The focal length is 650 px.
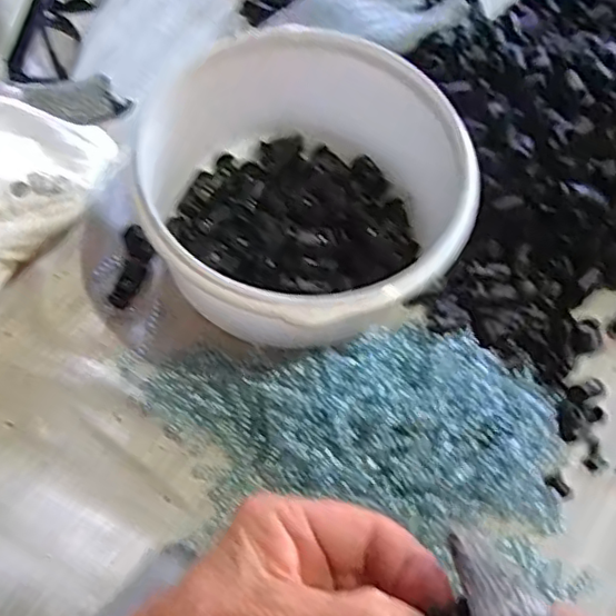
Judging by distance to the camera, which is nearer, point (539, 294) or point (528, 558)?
point (528, 558)

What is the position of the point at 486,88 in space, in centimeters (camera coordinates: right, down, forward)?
(10.3, -12.6, 40.8)

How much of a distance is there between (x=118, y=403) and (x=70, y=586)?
0.309ft

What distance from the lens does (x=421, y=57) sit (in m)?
0.428

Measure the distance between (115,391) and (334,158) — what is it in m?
0.193

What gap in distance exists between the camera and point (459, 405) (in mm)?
329

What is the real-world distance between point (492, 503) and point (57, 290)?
10.21 inches

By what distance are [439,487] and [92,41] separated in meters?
0.364

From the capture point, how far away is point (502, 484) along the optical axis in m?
0.325

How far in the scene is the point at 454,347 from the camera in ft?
1.153

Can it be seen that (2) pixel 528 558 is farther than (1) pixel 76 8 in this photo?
No

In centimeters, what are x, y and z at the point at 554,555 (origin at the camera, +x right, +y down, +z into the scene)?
(12.0, 12.3, 32.1)

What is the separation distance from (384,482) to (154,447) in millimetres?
118

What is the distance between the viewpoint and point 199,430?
1.072ft

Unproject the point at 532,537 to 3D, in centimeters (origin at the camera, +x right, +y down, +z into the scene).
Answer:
(11.0, 11.5, 32.3)

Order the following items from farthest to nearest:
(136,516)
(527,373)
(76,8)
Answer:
(76,8) → (527,373) → (136,516)

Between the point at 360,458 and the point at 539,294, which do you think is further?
the point at 539,294

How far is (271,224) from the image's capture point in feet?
1.177

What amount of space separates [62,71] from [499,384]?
1.104 feet

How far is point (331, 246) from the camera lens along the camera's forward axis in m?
0.348

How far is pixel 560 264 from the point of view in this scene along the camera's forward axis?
0.381m

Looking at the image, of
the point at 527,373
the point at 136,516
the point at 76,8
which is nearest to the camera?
the point at 136,516

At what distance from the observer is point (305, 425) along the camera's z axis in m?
0.317
